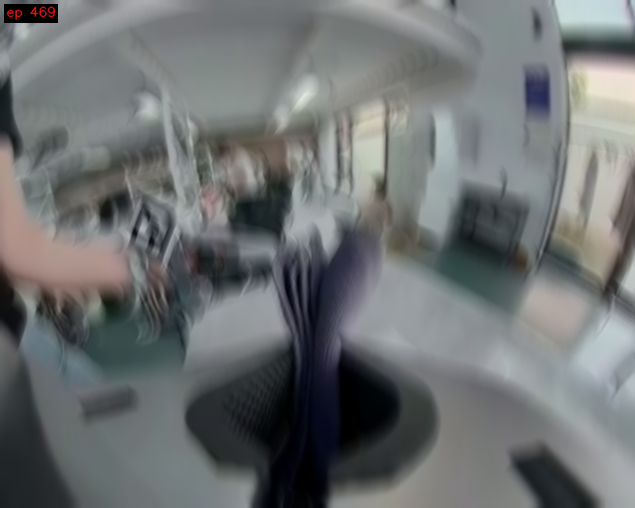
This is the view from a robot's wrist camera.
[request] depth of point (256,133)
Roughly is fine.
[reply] ~5.2m.
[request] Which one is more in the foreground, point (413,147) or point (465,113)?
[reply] Point (465,113).
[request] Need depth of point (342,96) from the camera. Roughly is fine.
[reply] ~3.8m.
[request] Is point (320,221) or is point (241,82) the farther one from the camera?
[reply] Point (320,221).
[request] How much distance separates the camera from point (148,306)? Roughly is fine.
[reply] ~1.1m.
